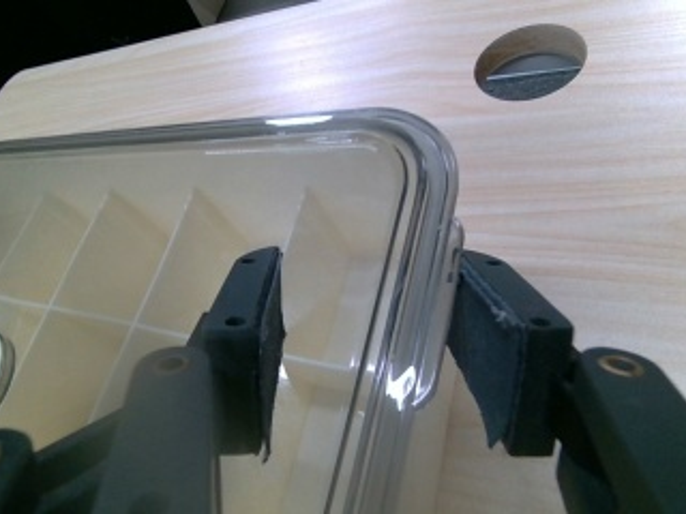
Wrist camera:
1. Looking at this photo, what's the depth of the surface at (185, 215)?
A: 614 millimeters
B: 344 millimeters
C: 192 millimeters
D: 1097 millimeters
C
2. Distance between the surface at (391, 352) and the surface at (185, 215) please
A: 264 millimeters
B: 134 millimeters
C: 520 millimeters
B
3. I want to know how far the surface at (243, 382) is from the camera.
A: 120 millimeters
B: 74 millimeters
B
